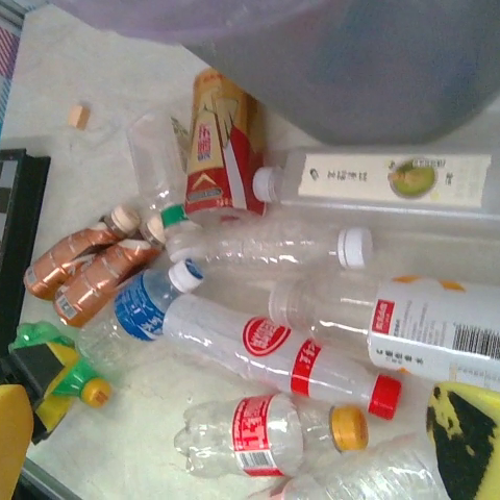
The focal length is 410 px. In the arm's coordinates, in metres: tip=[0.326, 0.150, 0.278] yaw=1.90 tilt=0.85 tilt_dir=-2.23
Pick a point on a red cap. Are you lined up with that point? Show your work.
Red cap: pixel (386, 393)
Spot straight below the gripper: (396, 364)
Gap right in the picture: about -0.014 m
Gap up in the picture: about -0.022 m
Picture right, in the arm's axes = (cos(yaw), sin(yaw)) = (cos(1.90), sin(1.90)) = (-0.323, 0.946)
Picture up, in the arm's axes = (-sin(yaw), cos(yaw)) = (-0.946, -0.323)
Move = gap right * picture right + gap up * picture up = -0.014 * (-0.323, 0.946) + (-0.022) * (-0.946, -0.323) = (0.025, -0.006) m
Goal = tip + move = (0.326, 0.150) + (0.025, -0.006) = (0.351, 0.144) m
Length of the move = sqrt(0.025^2 + (-0.006)^2) = 0.026 m
Lined up (within 0.02 m)? 0.026 >= 0.02, so no
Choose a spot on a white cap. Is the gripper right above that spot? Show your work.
White cap: pixel (354, 240)
Spot straight below the gripper: (396, 364)
Gap right in the picture: about -0.023 m
Gap up in the picture: about 0.088 m
Picture right, in the arm's axes = (cos(yaw), sin(yaw)) = (cos(1.90), sin(1.90)) = (-0.323, 0.946)
Picture up, in the arm's axes = (-sin(yaw), cos(yaw)) = (-0.946, -0.323)
Move = gap right * picture right + gap up * picture up = -0.023 * (-0.323, 0.946) + 0.088 * (-0.946, -0.323) = (-0.076, -0.050) m
Goal = tip + move = (0.326, 0.150) + (-0.076, -0.050) = (0.250, 0.100) m
Length of the move = sqrt((-0.076)^2 + (-0.050)^2) = 0.091 m
Lined up (within 0.02 m)? 0.091 >= 0.02, so no
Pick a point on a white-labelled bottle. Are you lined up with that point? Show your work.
White-labelled bottle: pixel (271, 434)
Spot straight below the gripper: (396, 364)
Gap right in the picture: about -0.093 m
Gap up in the picture: about -0.053 m
Picture right, in the arm's axes = (cos(yaw), sin(yaw)) = (cos(1.90), sin(1.90)) = (-0.323, 0.946)
Picture up, in the arm's axes = (-sin(yaw), cos(yaw)) = (-0.946, -0.323)
Move = gap right * picture right + gap up * picture up = -0.093 * (-0.323, 0.946) + (-0.053) * (-0.946, -0.323) = (0.080, -0.071) m
Goal = tip + move = (0.326, 0.150) + (0.080, -0.071) = (0.406, 0.079) m
Length of the move = sqrt(0.080^2 + (-0.071)^2) = 0.107 m
Lined up (within 0.02 m)? 0.107 >= 0.02, so no
